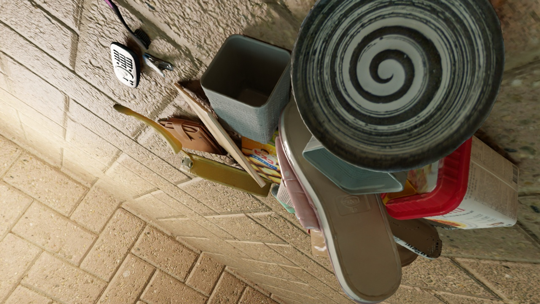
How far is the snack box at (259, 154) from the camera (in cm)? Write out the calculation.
Opposite edges: (277, 130), (277, 184)
True size parallel to the image plane: about 9.1 cm
Apparent size = 184 - 130 = 54 px
Focal length: about 390 px
Depth = focal length * true size / apparent size = 390 * 9.1 / 54 = 65.7 cm
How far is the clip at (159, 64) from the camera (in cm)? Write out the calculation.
Opposite edges: (146, 52), (169, 70)
True size parallel to the image plane: about 4.9 cm
Apparent size = sqrt((169 - 146)^2 + (70 - 52)^2) = 29 px
Depth = focal length * true size / apparent size = 390 * 4.9 / 29 = 65.9 cm
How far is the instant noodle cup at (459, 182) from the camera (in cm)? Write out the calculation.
Opposite edges: (383, 198), (517, 198)
True size parallel to the image plane: about 15.8 cm
Apparent size = 517 - 383 = 134 px
Depth = focal length * true size / apparent size = 390 * 15.8 / 134 = 46.0 cm
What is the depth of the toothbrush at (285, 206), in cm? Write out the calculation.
Opposite edges: (273, 184), (291, 213)
True size parallel to the image plane: about 7.8 cm
Apparent size = sqrt((291 - 273)^2 + (213 - 184)^2) = 34 px
Depth = focal length * true size / apparent size = 390 * 7.8 / 34 = 89.5 cm
